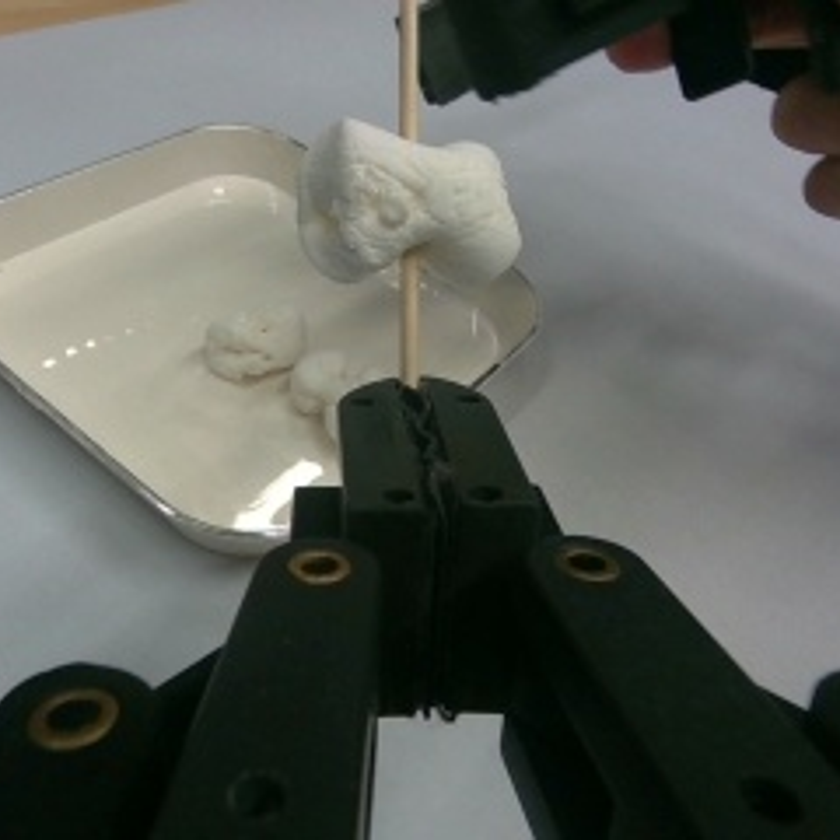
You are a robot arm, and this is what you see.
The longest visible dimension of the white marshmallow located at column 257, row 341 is 30 millimeters.
